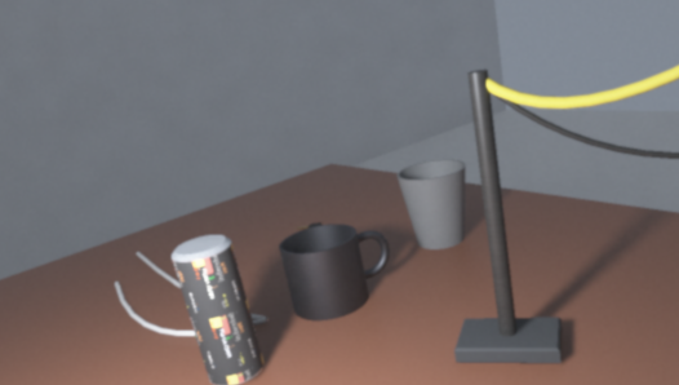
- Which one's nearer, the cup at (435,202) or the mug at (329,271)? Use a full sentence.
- Of the mug at (329,271) and the cup at (435,202), the one nearer the lens is the mug.
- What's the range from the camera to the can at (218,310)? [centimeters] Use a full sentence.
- The depth at the can at (218,310) is 55.0cm.
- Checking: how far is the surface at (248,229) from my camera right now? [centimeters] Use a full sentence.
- The depth of the surface at (248,229) is 103.3cm.
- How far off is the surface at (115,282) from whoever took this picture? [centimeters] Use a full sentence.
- The surface at (115,282) is at a depth of 89.5cm.
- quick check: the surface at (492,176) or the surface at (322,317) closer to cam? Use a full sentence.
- Between the surface at (492,176) and the surface at (322,317), the one that comes first in depth is the surface at (492,176).
